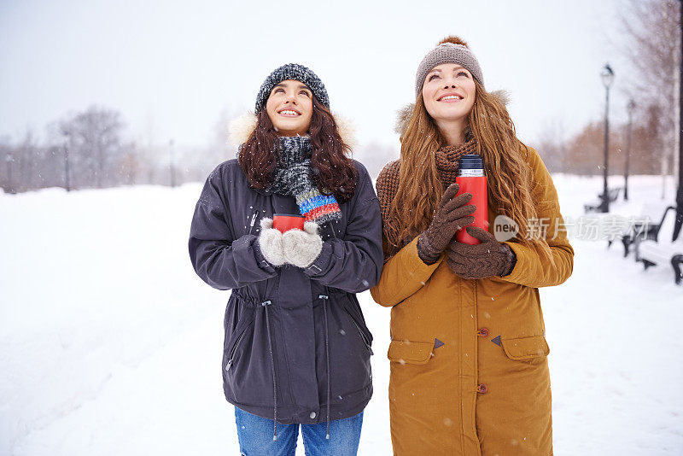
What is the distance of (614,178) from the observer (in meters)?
33.8

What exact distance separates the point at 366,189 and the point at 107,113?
142 ft

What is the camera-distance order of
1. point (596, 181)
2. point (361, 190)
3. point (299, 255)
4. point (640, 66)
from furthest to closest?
1. point (596, 181)
2. point (640, 66)
3. point (361, 190)
4. point (299, 255)

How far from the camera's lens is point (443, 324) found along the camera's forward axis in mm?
1891

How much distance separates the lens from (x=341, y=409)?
1.91 metres

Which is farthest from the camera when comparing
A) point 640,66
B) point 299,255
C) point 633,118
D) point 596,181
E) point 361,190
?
point 596,181

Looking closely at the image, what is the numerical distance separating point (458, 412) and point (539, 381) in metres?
0.37

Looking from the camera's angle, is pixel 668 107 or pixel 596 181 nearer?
pixel 668 107

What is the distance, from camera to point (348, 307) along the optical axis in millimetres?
2020

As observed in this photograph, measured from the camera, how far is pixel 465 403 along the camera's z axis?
5.97ft

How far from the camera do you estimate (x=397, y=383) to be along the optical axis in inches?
78.3

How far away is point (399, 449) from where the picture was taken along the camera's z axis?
6.45ft

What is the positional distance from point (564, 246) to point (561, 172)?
177 ft

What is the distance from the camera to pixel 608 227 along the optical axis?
12.9ft

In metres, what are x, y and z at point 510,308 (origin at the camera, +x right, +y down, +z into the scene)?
(0.72, 0.35, 1.86)

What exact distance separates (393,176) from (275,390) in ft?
3.74

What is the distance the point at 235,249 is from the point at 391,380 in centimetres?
96

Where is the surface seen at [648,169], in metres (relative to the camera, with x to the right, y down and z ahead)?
(17.89, -3.41, 25.23)

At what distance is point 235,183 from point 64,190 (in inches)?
501

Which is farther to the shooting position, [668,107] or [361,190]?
[668,107]

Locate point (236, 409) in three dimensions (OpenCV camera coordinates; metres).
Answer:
(-0.49, 0.85, 2.02)

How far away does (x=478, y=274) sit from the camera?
1719 millimetres

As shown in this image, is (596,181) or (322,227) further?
(596,181)
